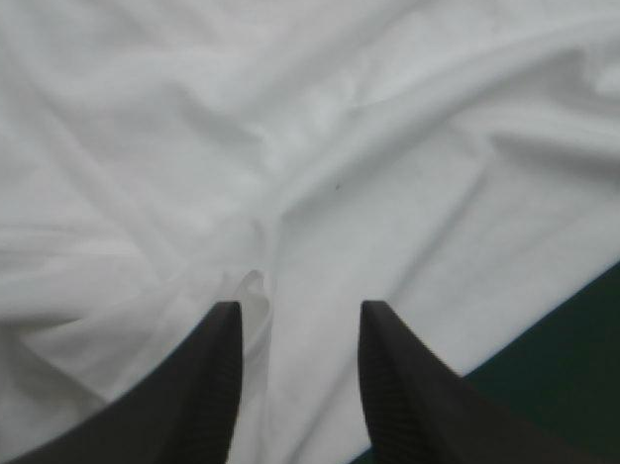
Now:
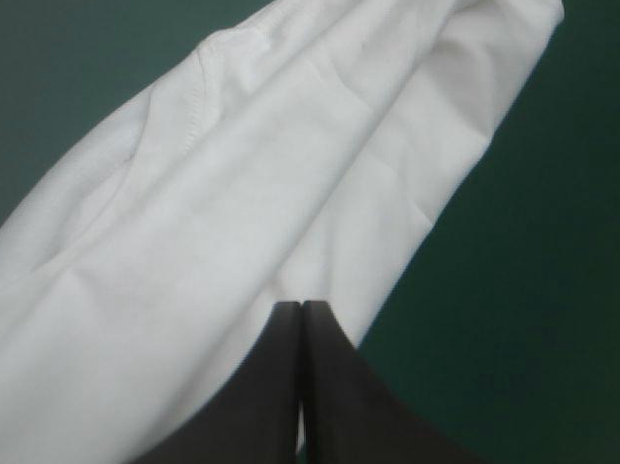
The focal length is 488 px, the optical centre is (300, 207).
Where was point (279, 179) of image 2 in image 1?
[488, 55]
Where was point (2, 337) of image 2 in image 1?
[283, 102]
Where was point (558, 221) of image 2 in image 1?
out of view
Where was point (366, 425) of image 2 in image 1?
on the gripper
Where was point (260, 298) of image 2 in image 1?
[445, 142]
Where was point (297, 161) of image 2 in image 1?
[506, 45]
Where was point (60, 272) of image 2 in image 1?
[324, 73]
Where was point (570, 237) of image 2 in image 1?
out of view
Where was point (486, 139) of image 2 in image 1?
out of view
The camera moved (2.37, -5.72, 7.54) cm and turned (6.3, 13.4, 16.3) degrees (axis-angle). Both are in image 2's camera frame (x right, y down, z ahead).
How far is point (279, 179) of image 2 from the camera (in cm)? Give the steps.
In image 1: (488, 55)
Lens distortion: small
Without the rotation = (488, 55) rotated by (-6.3, -13.4, -16.3) degrees = (325, 90)
Parallax in y = 90 - 179 = -89 px
Pixels from centre = 90 - 207 = -117 px
Depth = (focal length × move down - pixels from centre × move ahead) / parallax = (488 × (-5.72) - (-117) × 7.54) / (-89) = (-2791.36 - (-882.18)) / (-89) = -1909.18 / (-89) = 21.5 cm
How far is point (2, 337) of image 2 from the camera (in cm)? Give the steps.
In image 1: (283, 102)
Lens distortion: small
Without the rotation = (283, 102) rotated by (-6.3, -13.4, -16.3) degrees = (146, 179)
Parallax in y = 179 - 337 = -158 px
Pixels from centre = 179 - 207 = -28 px
Depth = (focal length × move down - pixels from centre × move ahead) / parallax = (488 × (-5.72) - (-28) × 7.54) / (-158) = (-2791.36 - (-211.12)) / (-158) = -2580.24 / (-158) = 16.3 cm
